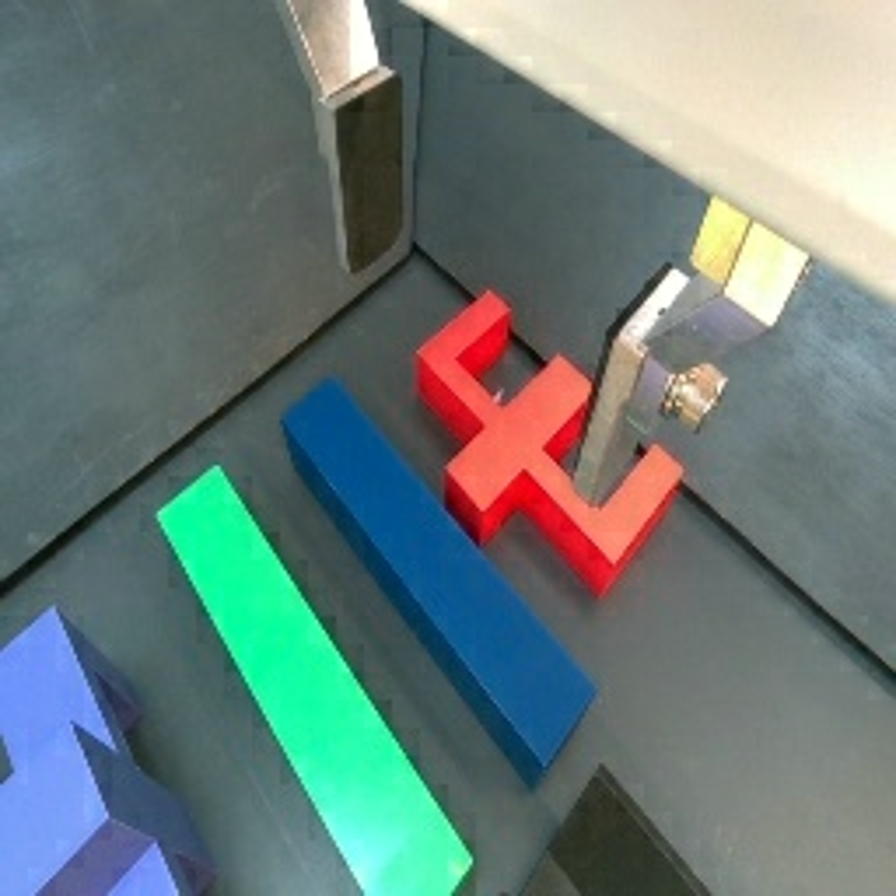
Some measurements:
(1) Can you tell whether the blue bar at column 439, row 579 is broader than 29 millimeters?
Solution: yes
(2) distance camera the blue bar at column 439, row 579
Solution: The blue bar at column 439, row 579 sits about 27.0 centimeters away.
